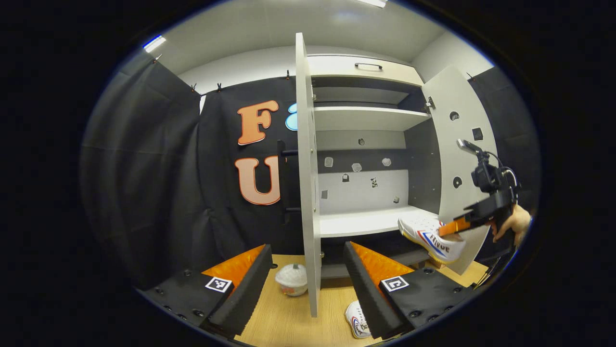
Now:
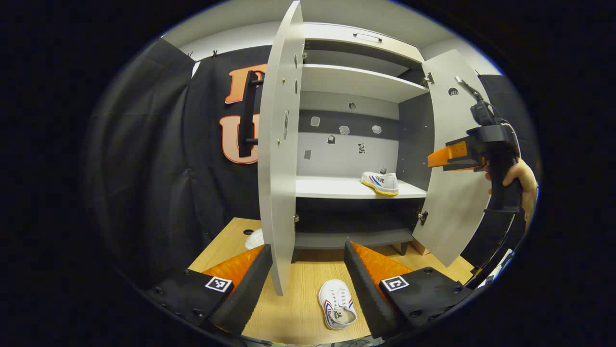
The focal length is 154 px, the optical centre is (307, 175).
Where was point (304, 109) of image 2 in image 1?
[318, 150]
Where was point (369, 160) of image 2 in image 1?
[383, 192]
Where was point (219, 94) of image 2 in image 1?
[230, 134]
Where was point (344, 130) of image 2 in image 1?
[357, 168]
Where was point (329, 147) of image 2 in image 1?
[344, 185]
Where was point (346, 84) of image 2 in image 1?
[354, 122]
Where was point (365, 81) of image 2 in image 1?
[371, 118]
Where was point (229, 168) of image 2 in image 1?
[248, 209]
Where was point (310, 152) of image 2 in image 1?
[326, 191]
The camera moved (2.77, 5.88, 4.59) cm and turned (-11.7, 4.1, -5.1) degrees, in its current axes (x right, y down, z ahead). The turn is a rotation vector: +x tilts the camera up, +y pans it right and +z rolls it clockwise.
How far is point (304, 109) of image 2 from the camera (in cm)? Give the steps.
Match in image 1: (318, 150)
Lens distortion: too large to triangulate
Depth ≈ 60.8 cm
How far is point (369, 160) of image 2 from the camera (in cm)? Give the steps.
Match in image 1: (383, 192)
Lens distortion: too large to triangulate
Depth ≈ 67.7 cm
